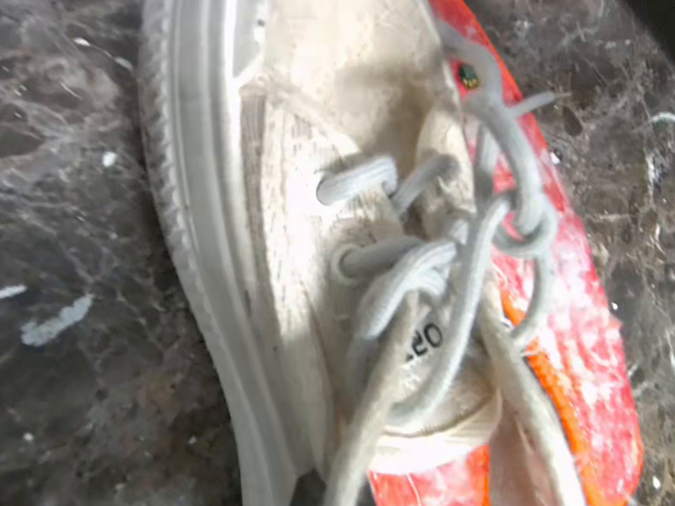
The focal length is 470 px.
Operator: vertical distance from gripper axis to the grey shoelace (gripper frame) (millimetres)?
Robot: up 37
Operator: vertical distance from gripper axis to the shoe at (335, 212) (gripper frame) (millimetres)?
Robot: up 45
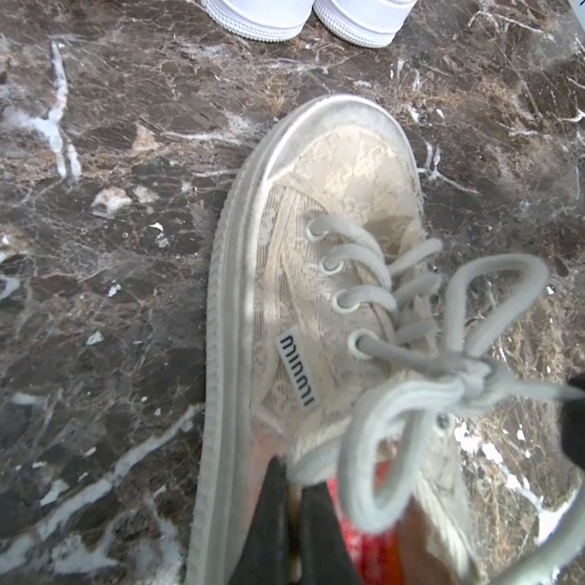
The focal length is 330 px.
Operator: vertical distance from gripper axis to the shoe at (266, 21) (gripper frame) (millimetres)?
Robot: up 131
